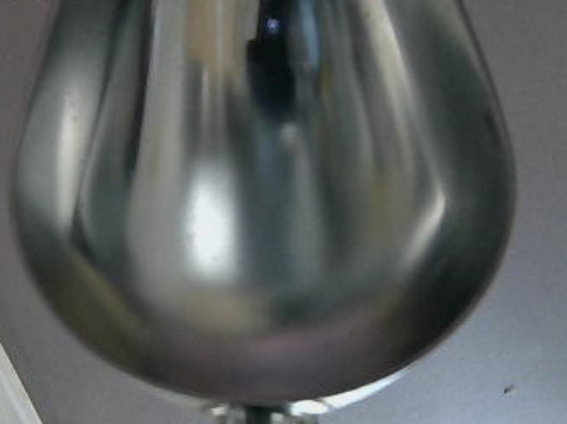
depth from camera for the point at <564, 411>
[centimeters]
approx. 50.3 cm
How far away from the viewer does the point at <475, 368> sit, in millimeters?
approx. 467 mm
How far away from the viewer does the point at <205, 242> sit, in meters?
approx. 0.122 m
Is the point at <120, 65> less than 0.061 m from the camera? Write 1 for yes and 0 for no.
0
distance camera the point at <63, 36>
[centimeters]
approx. 13.3 cm
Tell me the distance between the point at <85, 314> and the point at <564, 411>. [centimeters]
approx. 43.9 cm
